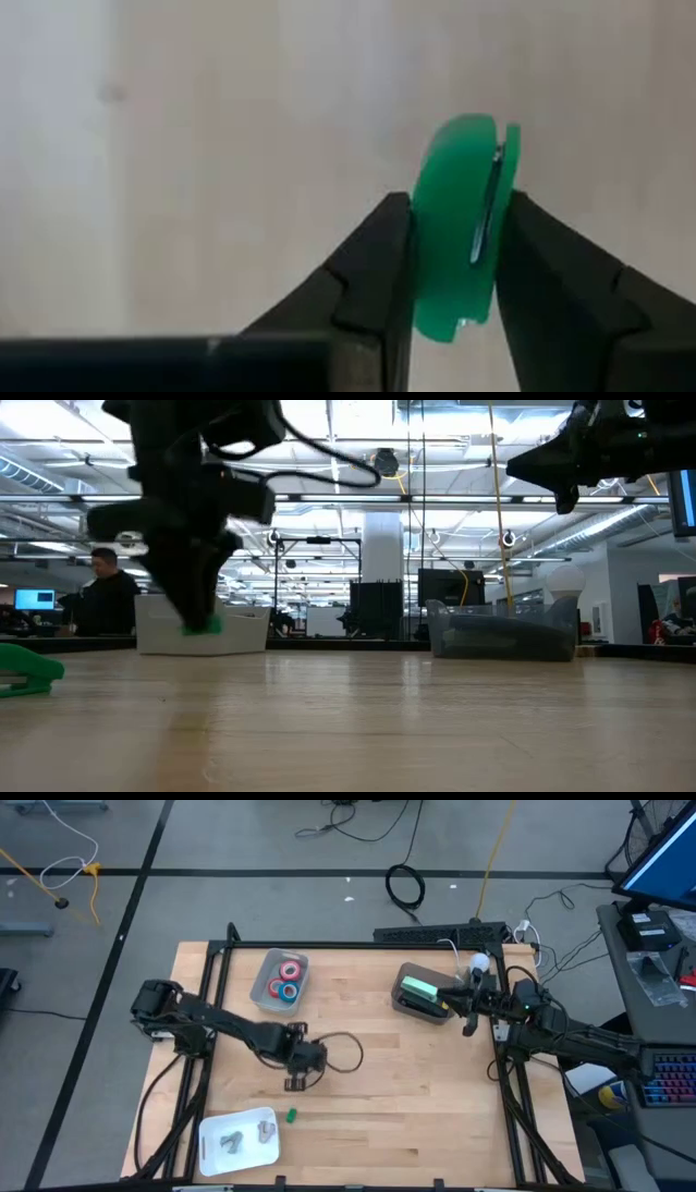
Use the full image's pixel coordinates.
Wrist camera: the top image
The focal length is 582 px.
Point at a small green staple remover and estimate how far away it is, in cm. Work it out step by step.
Pixel: (458, 222)
Edges: (433, 340), (477, 116)
Size in the image = √((477 - 433)² + (340 - 116)²) = 228 px
Real size ≈ 4.0 cm
Depth = focal length × real size / size in the image = 582 × 4.0 / 228 = 10.2 cm
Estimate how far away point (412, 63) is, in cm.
14.2
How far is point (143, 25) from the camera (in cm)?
15.1
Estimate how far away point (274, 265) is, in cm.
15.7
